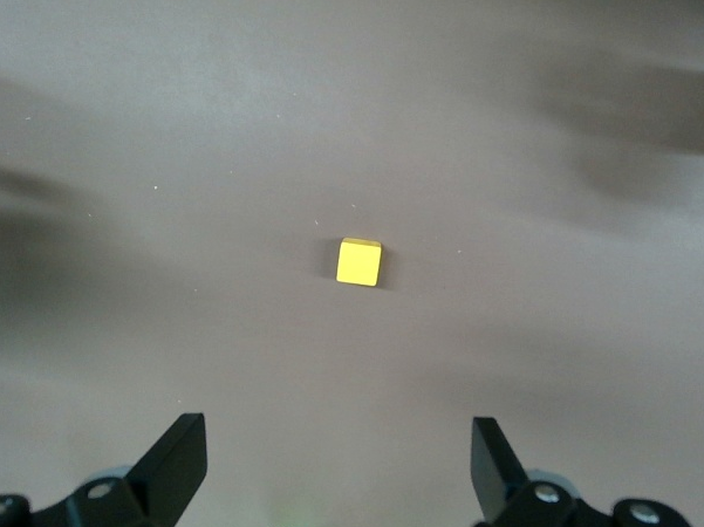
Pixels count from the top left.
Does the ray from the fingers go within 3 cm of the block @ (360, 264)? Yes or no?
yes
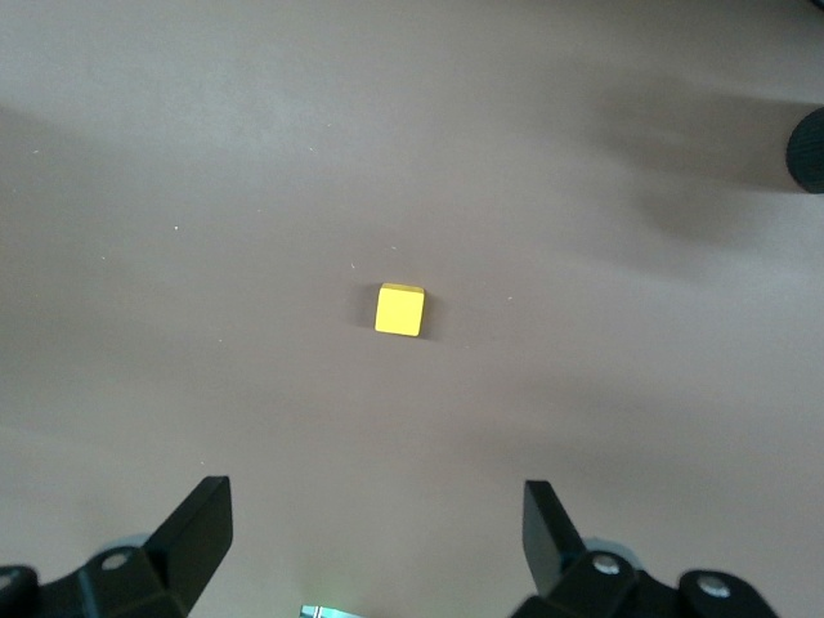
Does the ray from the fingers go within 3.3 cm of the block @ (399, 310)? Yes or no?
yes
